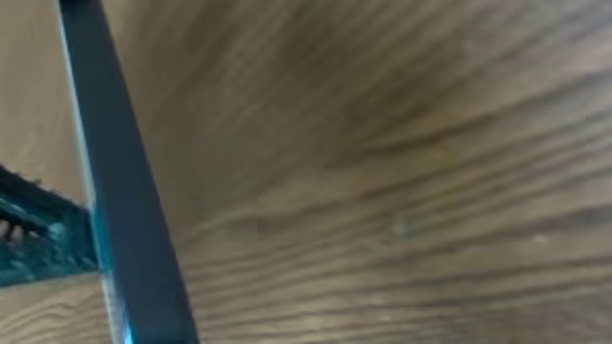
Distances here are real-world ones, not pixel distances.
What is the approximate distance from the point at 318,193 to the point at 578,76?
3.59 inches

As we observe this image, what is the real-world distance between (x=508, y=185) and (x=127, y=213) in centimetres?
12.4

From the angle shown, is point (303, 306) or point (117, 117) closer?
point (117, 117)

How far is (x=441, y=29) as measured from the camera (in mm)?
202

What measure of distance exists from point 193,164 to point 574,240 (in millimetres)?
171

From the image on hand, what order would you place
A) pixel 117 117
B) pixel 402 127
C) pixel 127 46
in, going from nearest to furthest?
pixel 117 117, pixel 402 127, pixel 127 46

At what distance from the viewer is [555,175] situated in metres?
0.174

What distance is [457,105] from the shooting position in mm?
196

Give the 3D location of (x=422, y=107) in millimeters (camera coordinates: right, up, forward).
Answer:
(33, 19, 205)

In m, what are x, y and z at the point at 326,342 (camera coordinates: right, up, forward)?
(0.006, -0.058, 0.228)

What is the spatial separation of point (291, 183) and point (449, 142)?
67 millimetres

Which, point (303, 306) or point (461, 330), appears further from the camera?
point (303, 306)

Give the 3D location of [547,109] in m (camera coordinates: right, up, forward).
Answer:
(0.058, 0.015, 0.177)

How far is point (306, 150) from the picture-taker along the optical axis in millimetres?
241

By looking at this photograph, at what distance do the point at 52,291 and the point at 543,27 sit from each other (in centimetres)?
34.4

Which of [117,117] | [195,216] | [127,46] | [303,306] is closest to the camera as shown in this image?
[117,117]

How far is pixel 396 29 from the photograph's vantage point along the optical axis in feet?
0.703

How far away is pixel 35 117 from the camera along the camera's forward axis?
45.4 cm

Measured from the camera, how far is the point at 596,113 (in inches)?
6.65

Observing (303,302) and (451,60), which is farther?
(303,302)

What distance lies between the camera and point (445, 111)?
199 mm

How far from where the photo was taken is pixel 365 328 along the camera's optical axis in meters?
0.215
